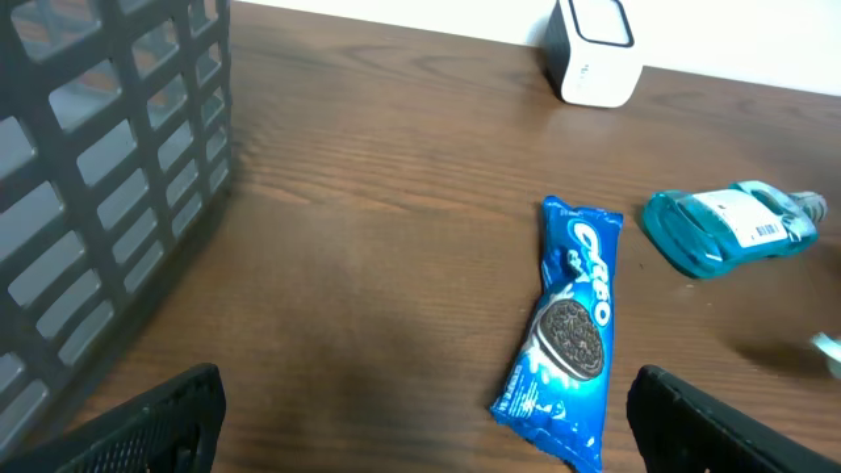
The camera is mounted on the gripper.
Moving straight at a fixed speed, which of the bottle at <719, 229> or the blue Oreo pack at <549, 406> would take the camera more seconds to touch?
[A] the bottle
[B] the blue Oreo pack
A

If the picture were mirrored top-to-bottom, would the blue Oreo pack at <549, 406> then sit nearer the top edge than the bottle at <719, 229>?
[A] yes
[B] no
A

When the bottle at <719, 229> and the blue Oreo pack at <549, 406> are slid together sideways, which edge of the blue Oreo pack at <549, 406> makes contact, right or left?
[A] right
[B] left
A

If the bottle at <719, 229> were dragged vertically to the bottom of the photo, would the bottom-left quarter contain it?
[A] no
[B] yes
A

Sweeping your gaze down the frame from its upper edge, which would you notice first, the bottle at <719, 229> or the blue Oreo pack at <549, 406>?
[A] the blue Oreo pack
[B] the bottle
B

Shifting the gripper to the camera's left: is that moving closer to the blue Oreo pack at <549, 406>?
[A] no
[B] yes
A

